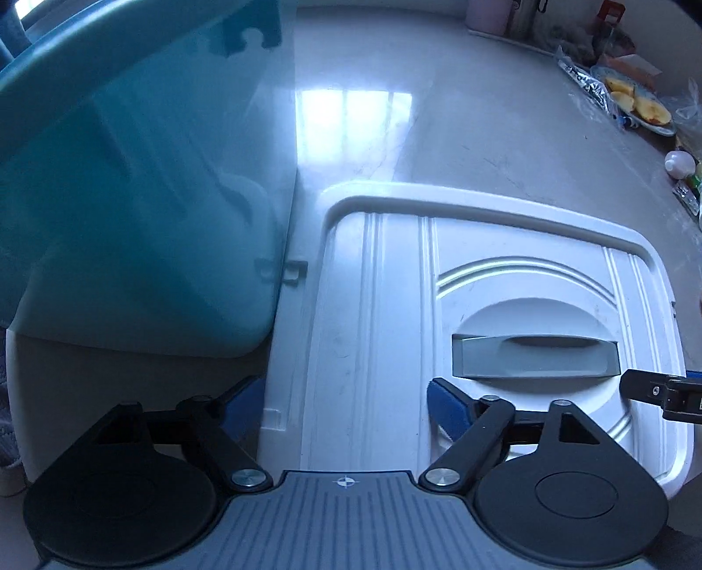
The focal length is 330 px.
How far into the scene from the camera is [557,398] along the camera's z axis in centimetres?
15.7

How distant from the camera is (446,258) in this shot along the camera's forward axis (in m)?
0.193

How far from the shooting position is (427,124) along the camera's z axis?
27.2 centimetres

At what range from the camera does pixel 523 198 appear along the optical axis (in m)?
0.233

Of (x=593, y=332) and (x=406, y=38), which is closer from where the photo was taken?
(x=593, y=332)

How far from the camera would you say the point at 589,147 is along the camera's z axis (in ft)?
0.921

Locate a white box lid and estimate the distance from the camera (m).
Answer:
(483, 281), 0.187 m

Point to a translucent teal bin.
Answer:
(132, 197)

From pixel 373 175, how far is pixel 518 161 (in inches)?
5.71

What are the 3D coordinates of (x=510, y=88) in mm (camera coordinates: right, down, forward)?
(213, -280, 325)

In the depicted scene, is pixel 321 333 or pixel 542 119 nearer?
pixel 321 333

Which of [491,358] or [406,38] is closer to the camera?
[491,358]

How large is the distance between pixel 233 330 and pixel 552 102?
471 mm

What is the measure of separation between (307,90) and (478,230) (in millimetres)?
243

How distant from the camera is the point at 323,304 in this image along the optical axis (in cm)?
17.8

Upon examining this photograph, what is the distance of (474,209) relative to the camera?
0.204 m

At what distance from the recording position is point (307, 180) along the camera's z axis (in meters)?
0.234

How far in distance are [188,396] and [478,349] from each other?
0.540 ft

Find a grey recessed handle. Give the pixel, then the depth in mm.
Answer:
(535, 358), 167 mm

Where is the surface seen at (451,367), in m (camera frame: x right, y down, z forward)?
(0.055, 0.035, 0.165)
